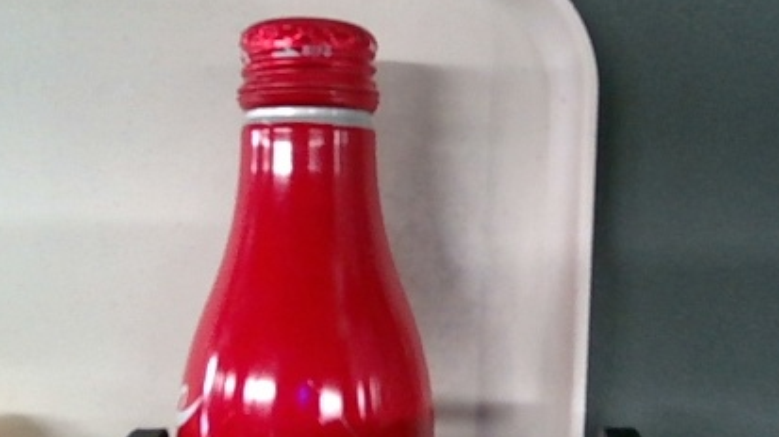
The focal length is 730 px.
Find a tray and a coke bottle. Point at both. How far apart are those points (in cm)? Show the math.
Tray: at (27, 115), depth ≈ 18.5 cm
Coke bottle: at (304, 436), depth ≈ 12.6 cm
Difference across the image ≈ 10.2 cm
Depth difference = 18.5 − 12.6 = 5.9 cm
Straight-line distance = √(difference across the image² + depth difference²) = √(10.2² + 5.9²) = 11.8 cm
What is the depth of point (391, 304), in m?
0.141
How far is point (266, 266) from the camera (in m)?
0.134
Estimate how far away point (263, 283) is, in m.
0.133
